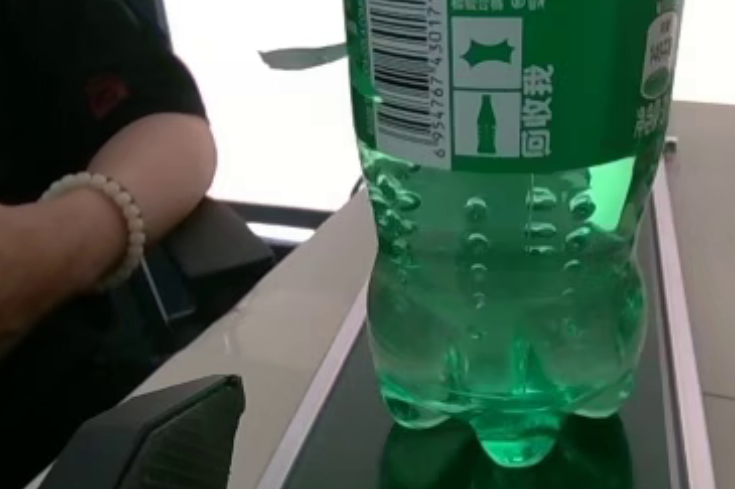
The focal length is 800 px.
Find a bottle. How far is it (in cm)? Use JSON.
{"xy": [534, 57], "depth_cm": 12.6}
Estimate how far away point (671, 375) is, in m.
0.197
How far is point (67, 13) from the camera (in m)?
0.607
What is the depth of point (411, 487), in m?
0.168
